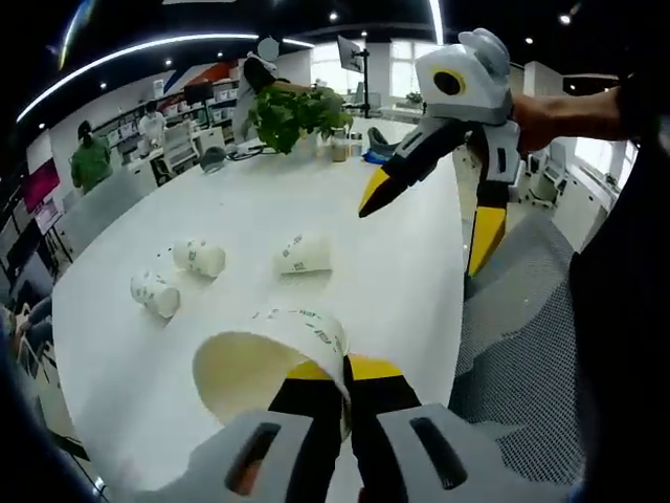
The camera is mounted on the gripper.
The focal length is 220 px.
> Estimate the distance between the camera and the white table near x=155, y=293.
249 mm
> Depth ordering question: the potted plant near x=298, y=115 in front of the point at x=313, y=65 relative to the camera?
Yes
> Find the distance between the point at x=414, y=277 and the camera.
348 mm
